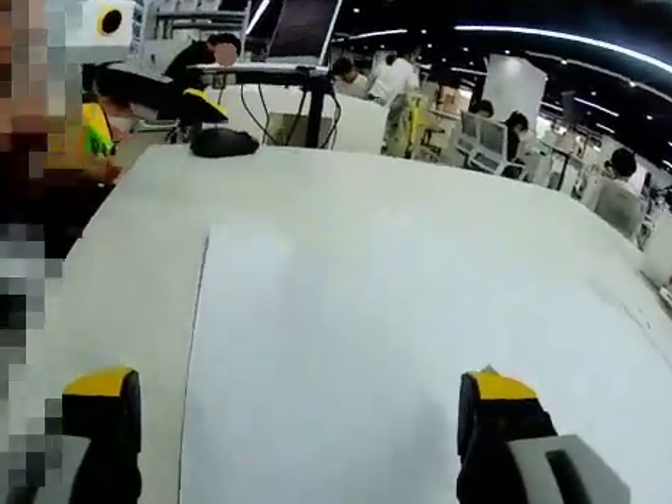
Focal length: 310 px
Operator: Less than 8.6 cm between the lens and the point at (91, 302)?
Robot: No.
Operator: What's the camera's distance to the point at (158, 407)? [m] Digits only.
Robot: 0.134
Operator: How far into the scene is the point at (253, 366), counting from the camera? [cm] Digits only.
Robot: 19.9
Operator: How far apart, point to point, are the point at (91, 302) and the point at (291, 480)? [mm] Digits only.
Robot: 209
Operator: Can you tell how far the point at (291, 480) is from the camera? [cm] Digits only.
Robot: 12.1
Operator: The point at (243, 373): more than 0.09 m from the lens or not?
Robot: Yes.
